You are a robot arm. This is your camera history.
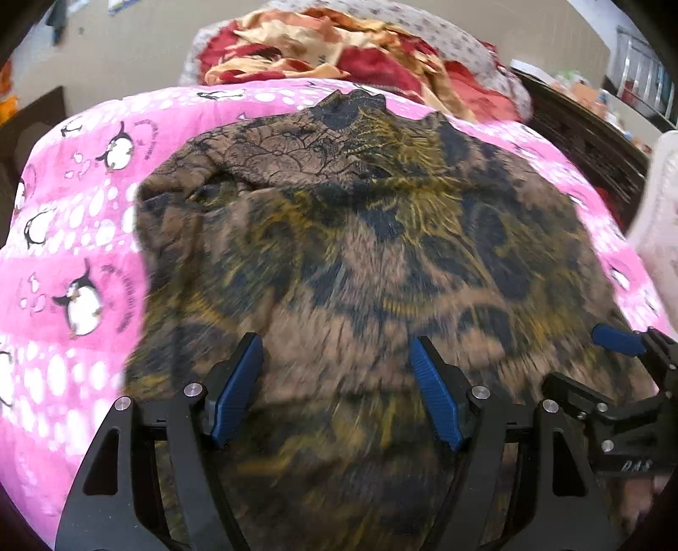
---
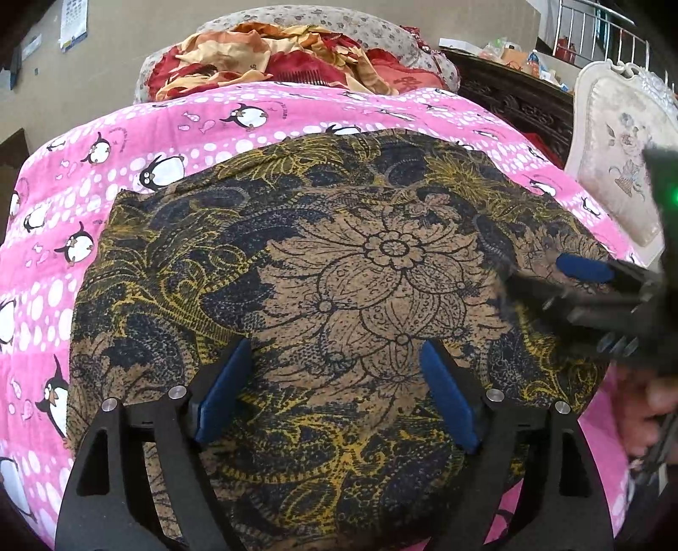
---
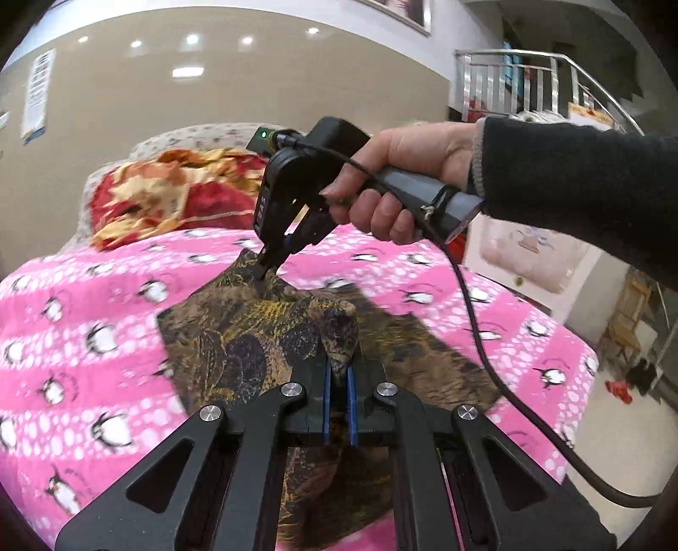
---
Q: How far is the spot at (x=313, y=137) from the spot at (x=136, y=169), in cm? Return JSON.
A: {"estimate_cm": 74.6}
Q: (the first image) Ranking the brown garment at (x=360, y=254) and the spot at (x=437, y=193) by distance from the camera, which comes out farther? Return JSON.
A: {"estimate": "spot at (x=437, y=193)"}
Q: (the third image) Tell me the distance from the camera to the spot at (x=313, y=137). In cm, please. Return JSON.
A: {"estimate_cm": 17.1}
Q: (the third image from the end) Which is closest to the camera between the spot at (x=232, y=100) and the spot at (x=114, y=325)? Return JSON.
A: {"estimate": "spot at (x=114, y=325)"}
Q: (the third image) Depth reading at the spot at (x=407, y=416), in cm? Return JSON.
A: {"estimate_cm": 6.4}
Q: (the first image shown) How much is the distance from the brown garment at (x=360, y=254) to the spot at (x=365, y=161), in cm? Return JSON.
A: {"estimate_cm": 7.5}
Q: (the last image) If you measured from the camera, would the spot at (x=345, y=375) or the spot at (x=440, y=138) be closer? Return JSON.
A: {"estimate": "spot at (x=345, y=375)"}
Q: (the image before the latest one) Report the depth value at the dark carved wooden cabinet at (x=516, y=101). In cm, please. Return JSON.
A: {"estimate_cm": 77.1}
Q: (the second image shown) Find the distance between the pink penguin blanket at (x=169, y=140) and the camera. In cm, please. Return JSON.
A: {"estimate_cm": 21.1}
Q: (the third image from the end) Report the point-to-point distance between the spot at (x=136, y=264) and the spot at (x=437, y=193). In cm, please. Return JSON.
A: {"estimate_cm": 21.0}
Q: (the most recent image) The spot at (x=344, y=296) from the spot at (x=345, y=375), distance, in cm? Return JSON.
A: {"estimate_cm": 31.9}
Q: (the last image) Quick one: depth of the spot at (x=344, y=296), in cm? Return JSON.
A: {"estimate_cm": 41.1}
